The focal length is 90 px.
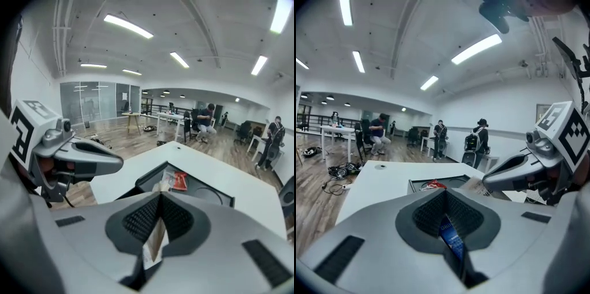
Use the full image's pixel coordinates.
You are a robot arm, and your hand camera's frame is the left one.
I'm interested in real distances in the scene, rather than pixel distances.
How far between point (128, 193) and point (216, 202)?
223 millimetres

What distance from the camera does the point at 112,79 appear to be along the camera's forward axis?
4.323 m

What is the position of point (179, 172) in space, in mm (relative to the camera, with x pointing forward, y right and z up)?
(243, 98, -78)

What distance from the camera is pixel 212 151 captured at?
2.011 meters

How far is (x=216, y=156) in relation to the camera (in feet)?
5.941

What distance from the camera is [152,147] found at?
219.3 centimetres

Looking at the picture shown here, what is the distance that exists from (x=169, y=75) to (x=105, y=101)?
382.9 cm

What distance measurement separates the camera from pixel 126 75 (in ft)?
15.081

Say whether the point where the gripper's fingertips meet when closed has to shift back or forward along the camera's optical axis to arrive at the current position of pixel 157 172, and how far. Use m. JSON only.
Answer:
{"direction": "forward", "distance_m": 0.150}

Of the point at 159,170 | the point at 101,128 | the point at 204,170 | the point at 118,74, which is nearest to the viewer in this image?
the point at 159,170

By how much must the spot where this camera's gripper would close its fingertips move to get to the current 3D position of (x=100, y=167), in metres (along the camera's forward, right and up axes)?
(0.015, -0.080, 0.026)

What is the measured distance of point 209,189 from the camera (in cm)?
18.7

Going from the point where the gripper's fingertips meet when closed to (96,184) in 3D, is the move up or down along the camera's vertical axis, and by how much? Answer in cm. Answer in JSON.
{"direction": "down", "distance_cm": 7.9}

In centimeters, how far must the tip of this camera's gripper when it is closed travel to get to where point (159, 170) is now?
16.0

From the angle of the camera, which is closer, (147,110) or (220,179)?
(220,179)

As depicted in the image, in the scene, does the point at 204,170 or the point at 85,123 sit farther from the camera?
the point at 85,123

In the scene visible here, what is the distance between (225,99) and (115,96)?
6171 mm

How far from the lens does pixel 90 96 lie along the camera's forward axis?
404.4 cm

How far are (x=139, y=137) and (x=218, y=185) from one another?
255.5 centimetres

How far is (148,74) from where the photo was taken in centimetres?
447.2

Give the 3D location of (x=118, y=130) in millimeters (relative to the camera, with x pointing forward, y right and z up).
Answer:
(3352, -1137, 655)

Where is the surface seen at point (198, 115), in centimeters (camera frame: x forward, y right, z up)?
(231.3, 156.7, 99.8)

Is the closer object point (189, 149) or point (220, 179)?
point (220, 179)

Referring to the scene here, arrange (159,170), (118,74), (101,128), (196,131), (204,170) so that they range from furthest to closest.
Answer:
1. (118,74)
2. (101,128)
3. (196,131)
4. (204,170)
5. (159,170)

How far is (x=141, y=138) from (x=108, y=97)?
3.885m

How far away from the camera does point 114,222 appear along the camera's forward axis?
0.045 m

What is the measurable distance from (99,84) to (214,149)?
6.217 meters
